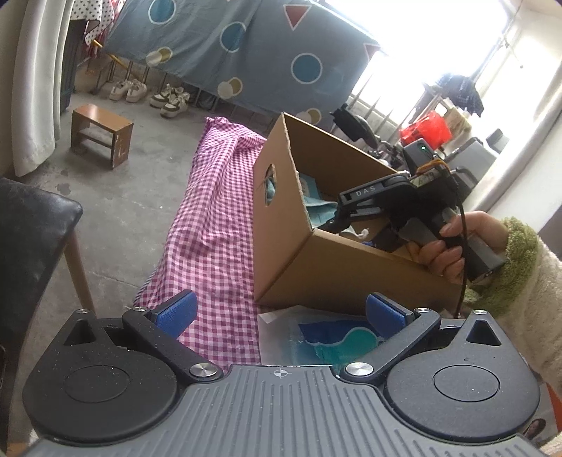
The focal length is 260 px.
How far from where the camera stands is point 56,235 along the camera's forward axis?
0.786 ft

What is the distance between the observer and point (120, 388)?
4.7 centimetres

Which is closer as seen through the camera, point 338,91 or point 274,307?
point 274,307

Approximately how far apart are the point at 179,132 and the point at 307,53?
921mm

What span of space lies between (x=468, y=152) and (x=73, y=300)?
2.15 metres

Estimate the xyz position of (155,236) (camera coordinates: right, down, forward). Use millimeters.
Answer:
(-419, 15, 798)

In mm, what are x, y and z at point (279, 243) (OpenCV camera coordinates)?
(-3, 11, 243)

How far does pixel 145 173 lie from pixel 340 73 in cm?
132.2

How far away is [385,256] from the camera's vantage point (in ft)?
0.75

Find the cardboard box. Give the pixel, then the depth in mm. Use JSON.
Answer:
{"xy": [291, 253], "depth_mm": 214}

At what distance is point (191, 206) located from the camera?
0.30m

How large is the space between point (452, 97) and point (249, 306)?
172.6cm

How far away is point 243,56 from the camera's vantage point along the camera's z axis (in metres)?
1.36

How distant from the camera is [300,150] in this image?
1.413 ft

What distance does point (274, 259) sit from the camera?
0.793ft

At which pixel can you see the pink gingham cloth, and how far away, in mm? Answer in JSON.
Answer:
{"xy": [210, 225], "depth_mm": 304}

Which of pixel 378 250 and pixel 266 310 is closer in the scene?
pixel 378 250

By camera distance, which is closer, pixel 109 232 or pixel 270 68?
pixel 109 232

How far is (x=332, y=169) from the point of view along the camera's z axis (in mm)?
462
